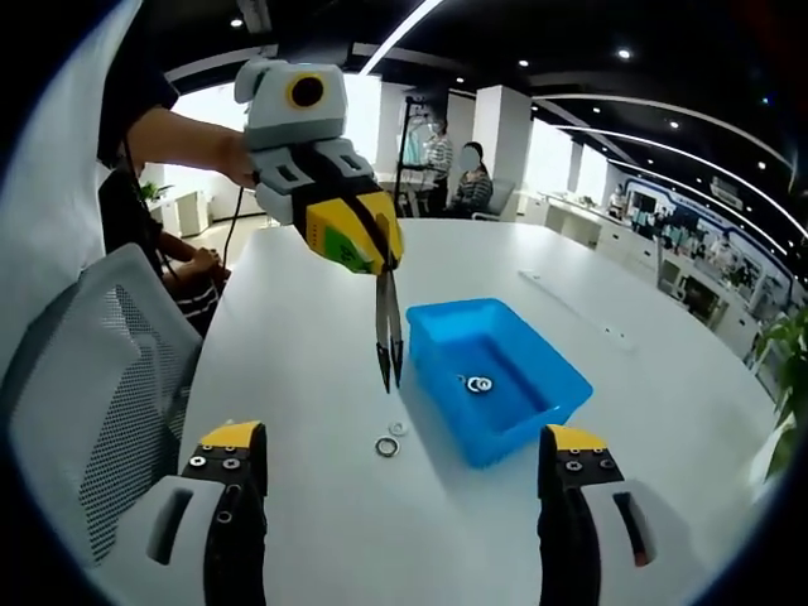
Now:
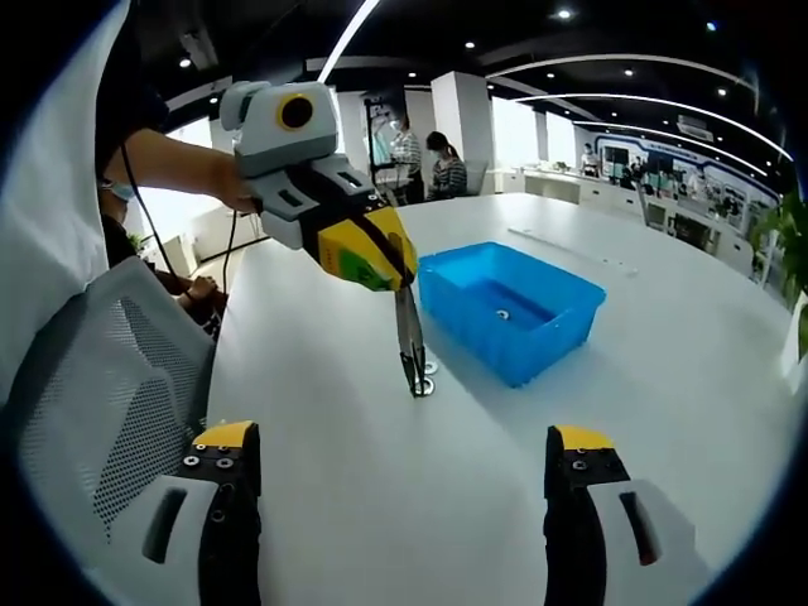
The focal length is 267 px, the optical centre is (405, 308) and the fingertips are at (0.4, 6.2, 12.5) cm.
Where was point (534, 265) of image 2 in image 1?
[531, 338]
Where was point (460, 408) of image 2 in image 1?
[418, 477]
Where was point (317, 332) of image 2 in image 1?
[304, 336]
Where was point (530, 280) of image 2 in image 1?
[524, 352]
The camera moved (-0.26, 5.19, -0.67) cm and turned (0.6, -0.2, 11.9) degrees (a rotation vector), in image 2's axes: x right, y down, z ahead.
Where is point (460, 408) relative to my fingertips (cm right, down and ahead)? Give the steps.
Same point in image 1: (418, 477)
Lens distortion: too large to triangulate
Depth ≈ 17.6 cm
Right of the camera ≈ 3.8 cm
Down from the camera ≈ 7.0 cm
From the fingertips = (right, down, depth) - fingertips = (3.8, 7.0, 17.6) - (0.4, 6.2, 12.5) = (3.4, 0.8, 5.1) cm
Between the fingers? no
